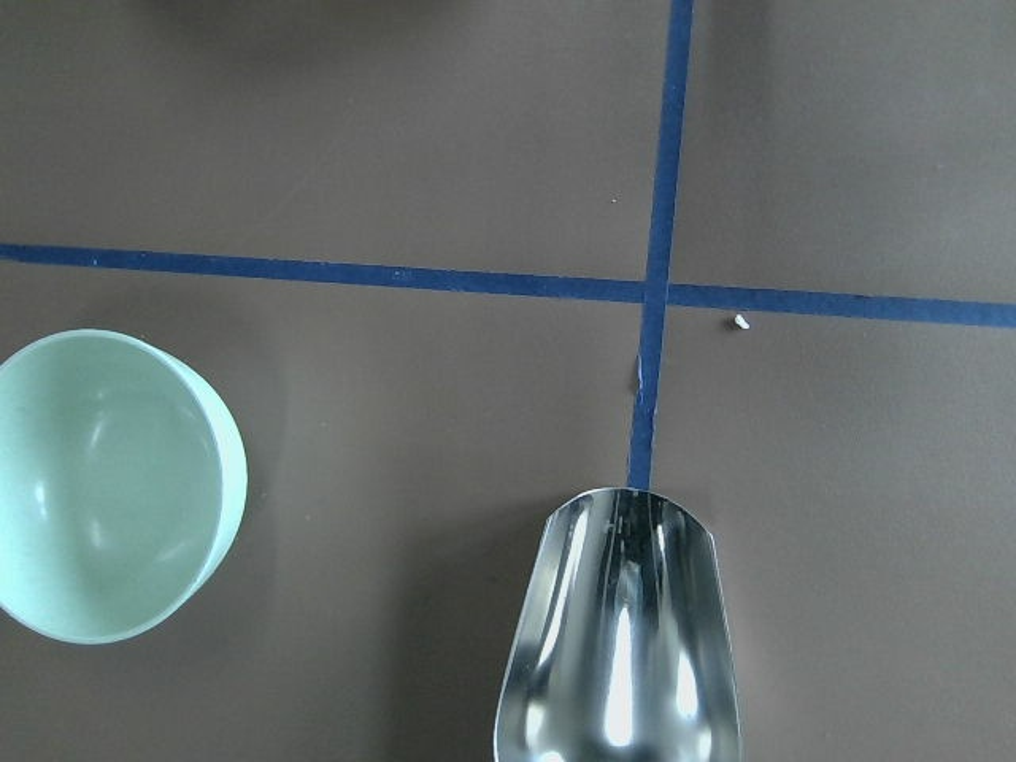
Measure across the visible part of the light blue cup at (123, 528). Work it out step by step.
Actual size ~ 13.6 cm
Endpoints: (123, 335), (123, 637)
Apparent size = 637 - 335 = 302 px
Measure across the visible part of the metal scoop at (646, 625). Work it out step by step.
Actual size ~ 8.7 cm
Endpoints: (518, 625), (726, 625)
Apparent size = 726 - 518 = 208 px
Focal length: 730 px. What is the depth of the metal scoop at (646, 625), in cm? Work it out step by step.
Distance from the camera = focal length * actual size / apparent size = 730 * 8.7 / 208 = 30.5 cm
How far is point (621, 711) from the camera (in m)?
0.30
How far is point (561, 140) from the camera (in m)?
0.34
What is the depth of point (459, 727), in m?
0.34
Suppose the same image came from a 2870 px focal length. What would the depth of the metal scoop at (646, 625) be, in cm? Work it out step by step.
Distance from the camera = focal length * actual size / apparent size = 2870 * 8.7 / 208 = 120.0 cm
